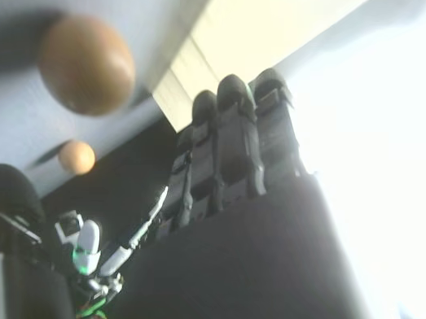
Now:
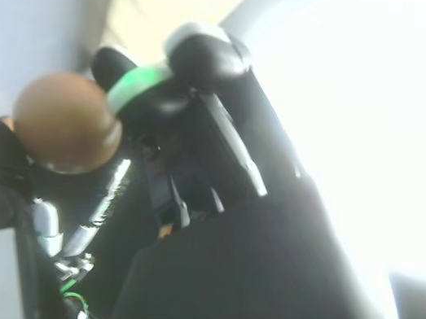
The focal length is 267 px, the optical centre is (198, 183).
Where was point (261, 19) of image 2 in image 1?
[303, 72]
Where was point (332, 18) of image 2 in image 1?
[372, 77]
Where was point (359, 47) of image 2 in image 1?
[397, 105]
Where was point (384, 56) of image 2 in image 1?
[422, 115]
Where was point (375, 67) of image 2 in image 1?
[413, 124]
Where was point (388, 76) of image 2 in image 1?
[425, 134]
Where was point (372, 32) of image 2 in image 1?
[411, 92]
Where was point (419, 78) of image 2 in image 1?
out of view
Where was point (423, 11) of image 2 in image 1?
out of view
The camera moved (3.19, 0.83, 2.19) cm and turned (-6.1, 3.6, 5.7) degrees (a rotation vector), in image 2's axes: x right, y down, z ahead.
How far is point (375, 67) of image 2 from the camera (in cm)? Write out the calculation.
Same point in image 1: (413, 124)
Lens distortion: small
Corrected for the turn = (413, 124) rotated by (6.1, -3.6, -5.7) degrees = (385, 77)
Parallax in x = 385 - 375 = 10 px
Pixels from centre = 385 - 198 = 187 px
Depth = (focal length × move right - pixels from centre × move ahead) / parallax = (267 × 3.19 - 187 × 2.19) / 10 = (851.73 - 409.53) / 10 = 442.2 / 10 = 44.2 cm
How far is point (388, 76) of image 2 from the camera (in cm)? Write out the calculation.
Same point in image 1: (425, 134)
Lens distortion: small
Corrected for the turn = (425, 134) rotated by (6.1, -3.6, -5.7) degrees = (396, 86)
Parallax in y = 86 - 76 = 10 px
Pixels from centre = 86 - 183 = -97 px
Depth = (focal length × move down - pixels from centre × move ahead) / parallax = (267 × 0.83 - (-97) × 2.19) / 10 = (221.61 - (-212.43)) / 10 = 434.04 / 10 = 43.4 cm
